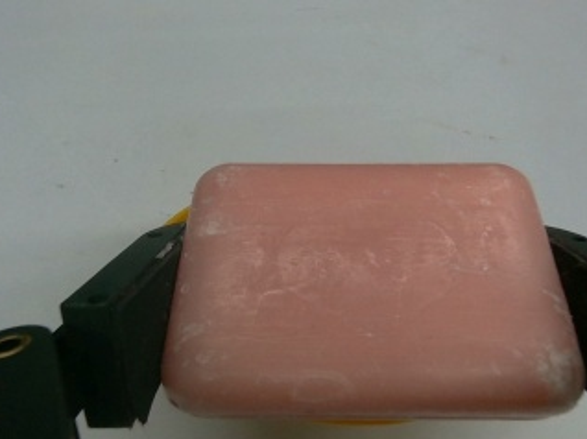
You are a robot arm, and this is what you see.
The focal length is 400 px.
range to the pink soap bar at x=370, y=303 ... 7 cm
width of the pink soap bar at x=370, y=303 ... 5 cm
